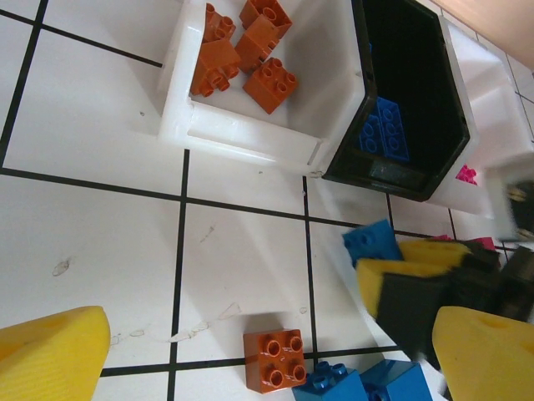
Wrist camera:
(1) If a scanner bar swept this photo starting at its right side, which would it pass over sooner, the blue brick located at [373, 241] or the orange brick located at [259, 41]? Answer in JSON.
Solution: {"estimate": "the blue brick"}
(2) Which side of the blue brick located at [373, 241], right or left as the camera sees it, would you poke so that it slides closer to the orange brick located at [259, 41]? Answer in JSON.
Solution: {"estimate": "right"}
